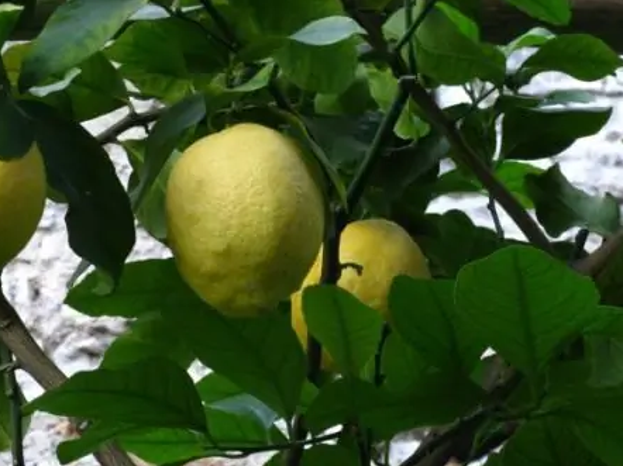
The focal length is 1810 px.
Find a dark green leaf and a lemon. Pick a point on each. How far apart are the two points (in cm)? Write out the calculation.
Dark green leaf: pixel (128, 396), depth ~ 81.7 cm
Lemon: pixel (244, 218), depth ~ 76.8 cm
Difference across the image ~ 9.4 cm
Depth difference = 81.7 - 76.8 = 4.9 cm
Total distance = sqrt(difference across the image**2 + depth difference**2) = sqrt(9.4**2 + 4.9**2) = 10.6 cm
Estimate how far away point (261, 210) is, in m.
0.767
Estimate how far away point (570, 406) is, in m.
0.797
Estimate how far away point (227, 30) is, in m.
0.828
